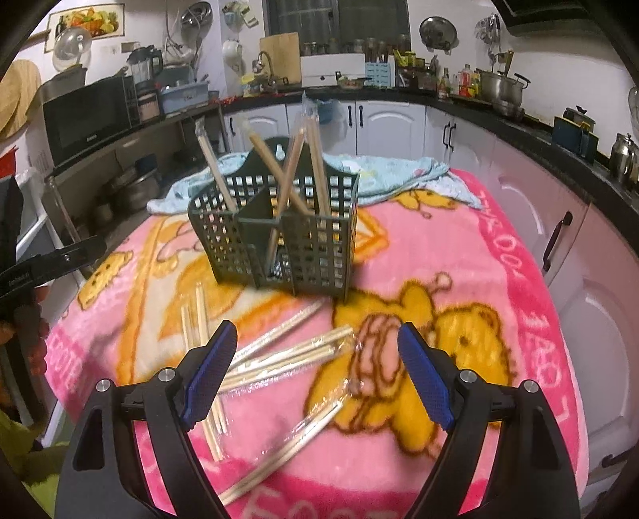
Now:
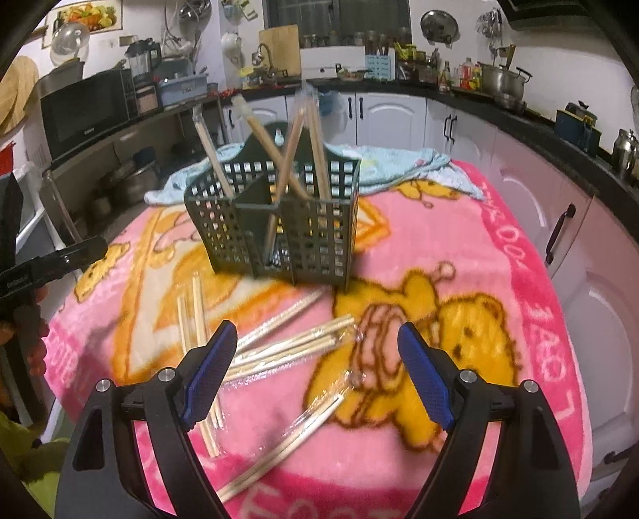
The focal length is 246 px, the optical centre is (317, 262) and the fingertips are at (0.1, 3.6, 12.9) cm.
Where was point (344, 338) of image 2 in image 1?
[343, 348]
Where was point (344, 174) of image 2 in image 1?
[343, 189]
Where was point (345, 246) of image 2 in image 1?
[344, 259]
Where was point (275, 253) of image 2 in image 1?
[276, 264]
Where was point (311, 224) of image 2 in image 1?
[311, 237]
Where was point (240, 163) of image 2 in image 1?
[242, 176]
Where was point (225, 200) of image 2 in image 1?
[228, 214]
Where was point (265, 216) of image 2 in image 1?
[267, 230]
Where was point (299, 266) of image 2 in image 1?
[300, 278]
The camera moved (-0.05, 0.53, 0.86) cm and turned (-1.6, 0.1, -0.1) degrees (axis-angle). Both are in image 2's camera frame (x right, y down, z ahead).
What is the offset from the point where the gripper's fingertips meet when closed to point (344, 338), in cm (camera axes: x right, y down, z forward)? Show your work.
Match in image 1: (343, 348)
Lens distortion: small
Without the rotation = (343, 348) rotated by (1.6, -0.1, 0.1) degrees = (342, 340)
Shift in x = 342 - 344 = -2 px, too small to triangulate
Depth by eye ≈ 21.7 cm
Right of the camera ≈ 2.5 cm
Down from the camera ≈ 7.0 cm
Offset = (right, down, depth) - fingertips = (2.5, 7.0, 21.7) - (0.1, 3.6, 12.9) = (2.4, 3.4, 8.8) cm
Would closing now pinch that exact spot? no
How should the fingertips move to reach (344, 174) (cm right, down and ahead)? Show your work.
Match in image 1: (343, 189)
Lens distortion: small
Without the rotation = (343, 189) rotated by (1.6, -0.1, 0.1) degrees = (343, 182)
Shift in y = 182 - 174 = 8 px, too small to triangulate
Depth by eye ≈ 24.5 cm
Right of the camera ≈ 2.8 cm
Down from the camera ≈ -9.2 cm
Offset = (right, down, depth) - fingertips = (2.8, -9.2, 24.5) - (0.1, 3.6, 12.9) = (2.7, -12.8, 11.6) cm
Would closing now pinch that exact spot? no
